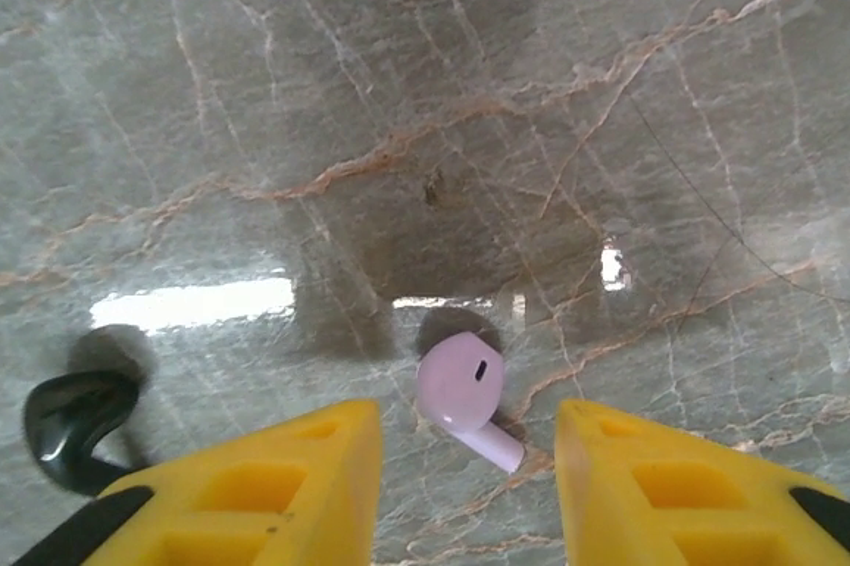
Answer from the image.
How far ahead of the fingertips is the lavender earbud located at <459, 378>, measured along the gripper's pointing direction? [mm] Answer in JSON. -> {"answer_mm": 7}
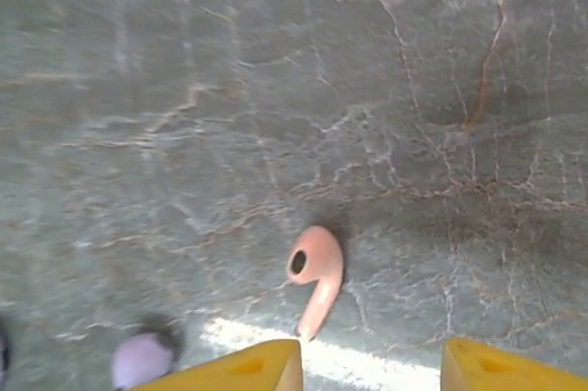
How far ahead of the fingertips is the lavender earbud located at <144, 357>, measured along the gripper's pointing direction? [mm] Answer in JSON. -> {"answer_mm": 41}
